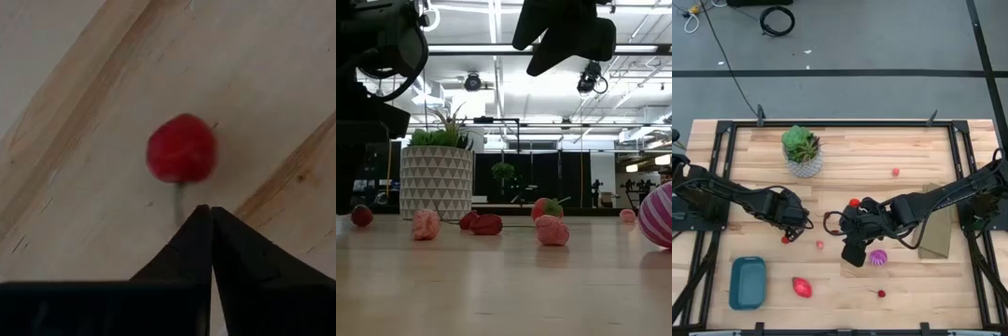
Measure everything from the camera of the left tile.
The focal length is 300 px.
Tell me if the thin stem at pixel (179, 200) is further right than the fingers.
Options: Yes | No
No

